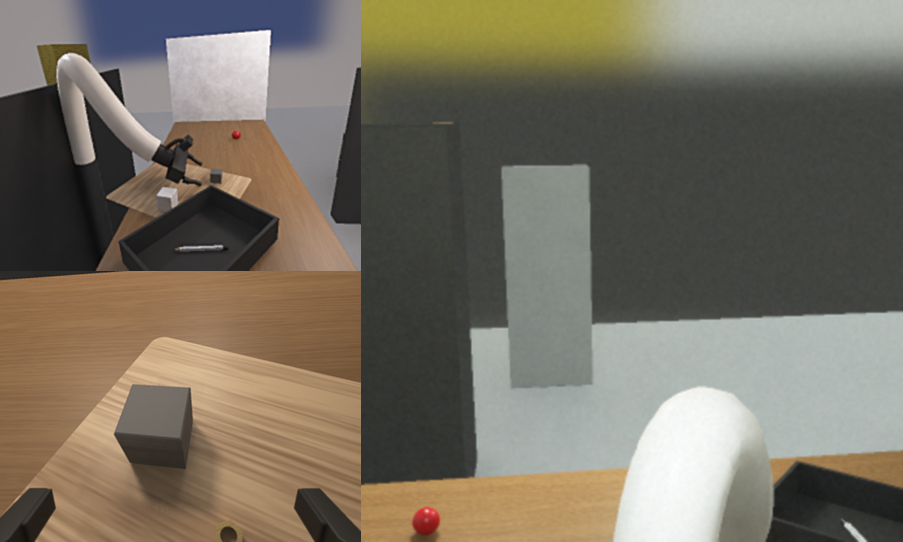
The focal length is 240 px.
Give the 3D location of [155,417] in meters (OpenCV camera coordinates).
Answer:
(-0.013, 0.006, 0.128)

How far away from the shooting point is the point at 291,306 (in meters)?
0.246

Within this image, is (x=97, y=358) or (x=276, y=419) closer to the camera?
(x=276, y=419)

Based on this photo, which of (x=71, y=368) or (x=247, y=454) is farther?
(x=71, y=368)

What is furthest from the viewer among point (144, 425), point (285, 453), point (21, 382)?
point (21, 382)

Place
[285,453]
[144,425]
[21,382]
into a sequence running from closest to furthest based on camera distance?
[144,425]
[285,453]
[21,382]

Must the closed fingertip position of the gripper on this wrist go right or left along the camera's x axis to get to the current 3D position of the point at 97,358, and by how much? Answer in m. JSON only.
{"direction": "left", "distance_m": 0.074}

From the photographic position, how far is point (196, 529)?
12.6cm

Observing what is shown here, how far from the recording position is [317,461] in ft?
0.468

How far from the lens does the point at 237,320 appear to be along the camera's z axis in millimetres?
239

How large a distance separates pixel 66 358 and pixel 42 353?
2.9cm

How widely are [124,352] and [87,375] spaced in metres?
0.040

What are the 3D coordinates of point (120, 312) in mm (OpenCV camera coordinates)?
(-66, -103, 266)

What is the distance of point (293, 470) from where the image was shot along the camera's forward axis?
140 millimetres

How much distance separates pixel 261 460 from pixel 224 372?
79mm

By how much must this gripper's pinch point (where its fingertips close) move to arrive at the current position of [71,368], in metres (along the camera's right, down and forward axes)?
(-0.095, -0.072, 0.112)

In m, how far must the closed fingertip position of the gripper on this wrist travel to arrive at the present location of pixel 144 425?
0.040

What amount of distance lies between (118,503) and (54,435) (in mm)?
72

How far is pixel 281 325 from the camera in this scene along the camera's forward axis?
22.8cm

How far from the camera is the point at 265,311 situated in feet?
0.801

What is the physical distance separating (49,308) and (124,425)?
0.785ft

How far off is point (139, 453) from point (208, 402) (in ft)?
0.216

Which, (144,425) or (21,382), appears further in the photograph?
(21,382)

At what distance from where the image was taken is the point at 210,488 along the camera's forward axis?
138mm

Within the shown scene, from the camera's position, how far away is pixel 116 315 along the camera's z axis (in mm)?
263

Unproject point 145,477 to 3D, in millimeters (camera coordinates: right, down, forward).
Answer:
(-21, 43, 146)
